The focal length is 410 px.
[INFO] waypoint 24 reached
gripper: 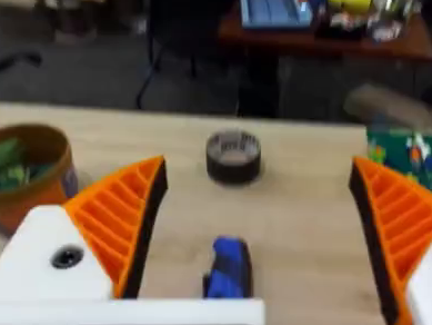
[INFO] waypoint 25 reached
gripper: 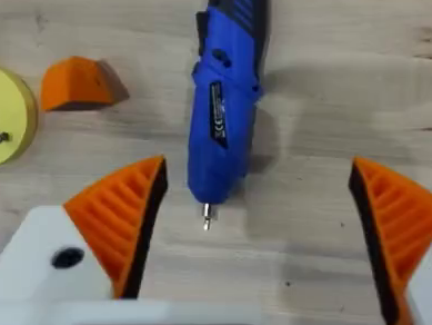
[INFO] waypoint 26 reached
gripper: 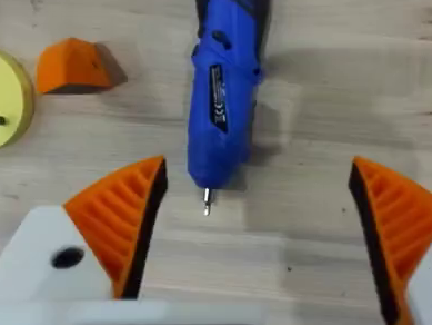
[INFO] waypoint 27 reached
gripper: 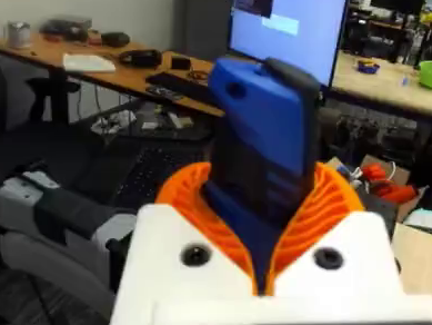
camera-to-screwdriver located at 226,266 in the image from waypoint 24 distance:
0.48 metres
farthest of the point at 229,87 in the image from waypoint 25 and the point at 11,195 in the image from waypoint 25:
The point at 11,195 in the image from waypoint 25
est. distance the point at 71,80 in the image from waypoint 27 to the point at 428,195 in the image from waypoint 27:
1.57 metres
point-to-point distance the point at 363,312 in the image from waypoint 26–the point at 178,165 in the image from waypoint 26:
0.22 metres
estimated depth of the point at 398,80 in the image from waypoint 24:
2.57 metres
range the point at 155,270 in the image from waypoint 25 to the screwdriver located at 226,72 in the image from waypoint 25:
0.19 metres
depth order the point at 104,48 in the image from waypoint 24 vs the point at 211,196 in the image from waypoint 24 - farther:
The point at 104,48 in the image from waypoint 24
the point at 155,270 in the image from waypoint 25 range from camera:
0.38 metres
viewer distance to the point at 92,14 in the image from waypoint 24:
3.14 metres
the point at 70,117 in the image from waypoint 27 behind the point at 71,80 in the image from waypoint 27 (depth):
0.88 metres
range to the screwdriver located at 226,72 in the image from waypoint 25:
0.31 metres
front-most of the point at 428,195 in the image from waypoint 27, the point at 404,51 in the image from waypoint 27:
The point at 428,195 in the image from waypoint 27
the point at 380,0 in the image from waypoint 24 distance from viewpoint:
1.43 metres
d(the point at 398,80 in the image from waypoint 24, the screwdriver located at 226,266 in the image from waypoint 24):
2.49 metres
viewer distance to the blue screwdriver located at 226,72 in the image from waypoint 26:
0.30 metres
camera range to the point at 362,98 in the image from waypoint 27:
2.07 metres
